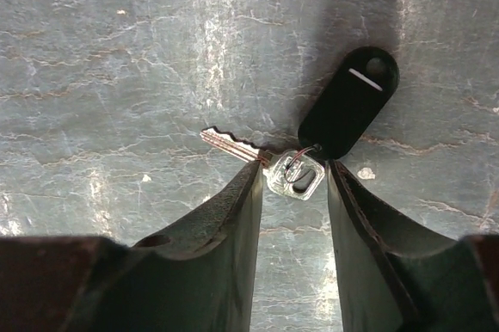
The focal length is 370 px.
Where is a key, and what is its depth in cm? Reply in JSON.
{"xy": [267, 158], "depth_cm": 15.4}
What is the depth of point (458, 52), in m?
0.128
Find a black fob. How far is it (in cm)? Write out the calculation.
Pixel: (349, 102)
Opposite edges: (325, 86), (374, 119)
Size in pixels = √((374 − 325)² + (119 − 86)²) = 59 px
Actual size ≈ 2.2 cm
Depth = focal length × actual size / size in pixels = 370 × 2.2 / 59 = 13.8 cm
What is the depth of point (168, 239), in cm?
7.6
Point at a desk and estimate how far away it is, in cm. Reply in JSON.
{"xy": [65, 22], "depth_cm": 13.8}
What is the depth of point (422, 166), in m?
0.149
